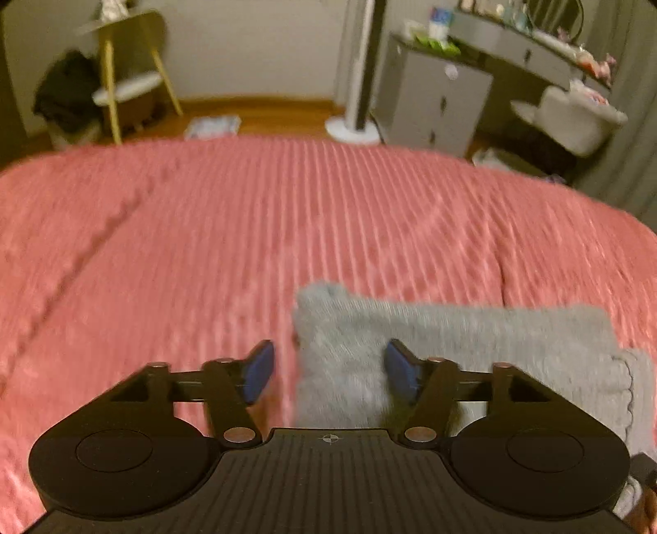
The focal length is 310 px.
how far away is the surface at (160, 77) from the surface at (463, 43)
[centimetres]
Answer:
Approx. 154.0 centimetres.
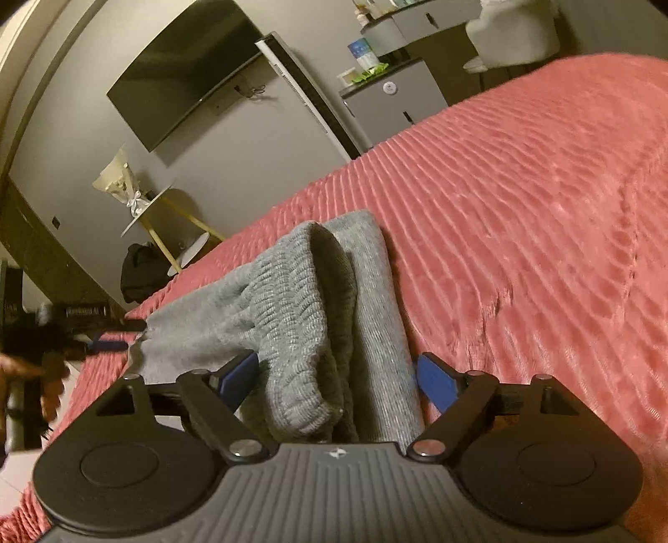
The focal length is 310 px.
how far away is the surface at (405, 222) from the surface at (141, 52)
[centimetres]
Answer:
Approx. 201.0 centimetres.
